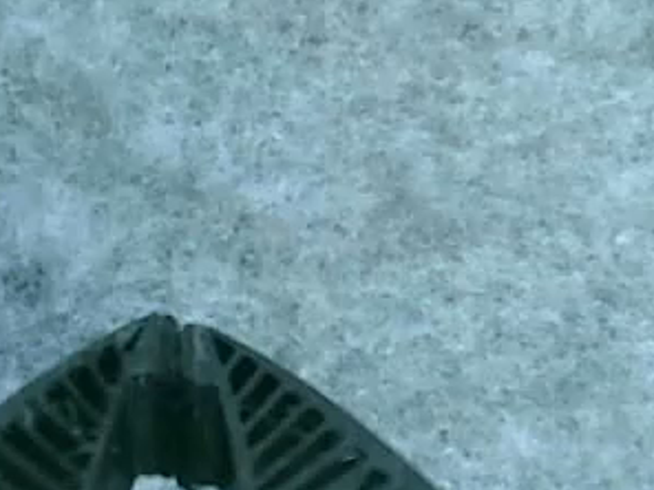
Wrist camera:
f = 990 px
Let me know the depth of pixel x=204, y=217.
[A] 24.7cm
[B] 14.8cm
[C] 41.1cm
B
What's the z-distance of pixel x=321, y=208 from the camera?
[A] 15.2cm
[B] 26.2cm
A
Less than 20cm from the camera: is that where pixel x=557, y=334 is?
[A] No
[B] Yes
B
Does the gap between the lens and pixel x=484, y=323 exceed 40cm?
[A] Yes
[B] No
B
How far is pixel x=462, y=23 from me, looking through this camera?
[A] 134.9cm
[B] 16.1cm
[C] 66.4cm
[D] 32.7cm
B
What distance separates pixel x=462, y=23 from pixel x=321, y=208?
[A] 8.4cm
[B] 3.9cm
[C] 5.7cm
B
